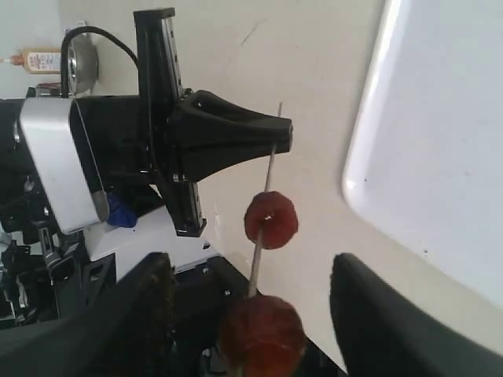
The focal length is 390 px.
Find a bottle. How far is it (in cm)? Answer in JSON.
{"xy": [37, 60], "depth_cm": 137.4}
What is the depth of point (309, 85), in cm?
42.1
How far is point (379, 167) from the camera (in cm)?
35.2
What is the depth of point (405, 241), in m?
0.34
